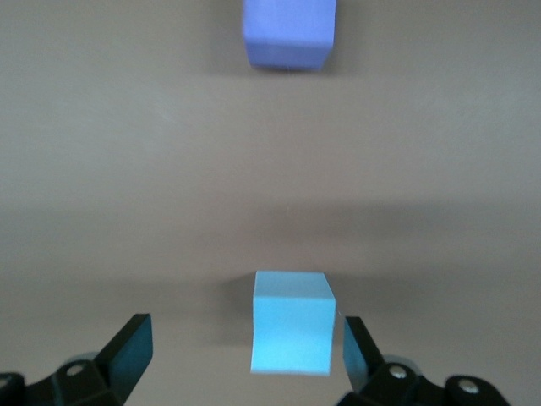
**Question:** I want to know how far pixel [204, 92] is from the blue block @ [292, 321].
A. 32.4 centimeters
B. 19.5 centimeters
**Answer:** B

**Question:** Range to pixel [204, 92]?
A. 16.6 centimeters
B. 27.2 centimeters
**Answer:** B

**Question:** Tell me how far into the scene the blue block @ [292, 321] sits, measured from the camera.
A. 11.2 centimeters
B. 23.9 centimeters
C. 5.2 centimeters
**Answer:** B

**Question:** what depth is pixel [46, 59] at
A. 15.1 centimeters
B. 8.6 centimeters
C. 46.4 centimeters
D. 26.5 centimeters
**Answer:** D

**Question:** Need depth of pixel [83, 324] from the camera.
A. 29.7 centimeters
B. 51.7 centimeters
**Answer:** A

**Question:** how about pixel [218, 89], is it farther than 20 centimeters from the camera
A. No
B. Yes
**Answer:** B

